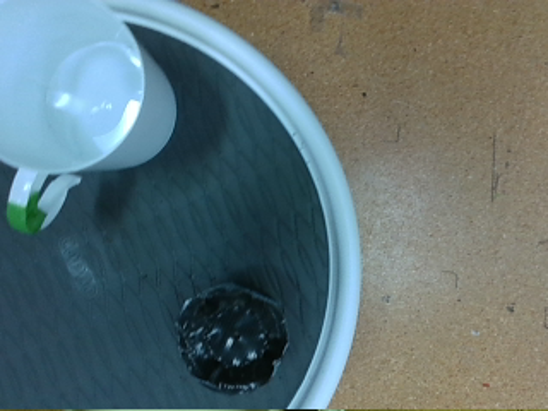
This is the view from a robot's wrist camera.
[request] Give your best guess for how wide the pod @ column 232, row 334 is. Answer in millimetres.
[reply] 51 millimetres
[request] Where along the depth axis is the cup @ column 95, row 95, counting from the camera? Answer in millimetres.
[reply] 276 millimetres
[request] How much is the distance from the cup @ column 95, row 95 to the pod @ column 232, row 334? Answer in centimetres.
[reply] 14.3 centimetres
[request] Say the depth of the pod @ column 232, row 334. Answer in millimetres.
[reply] 248 millimetres
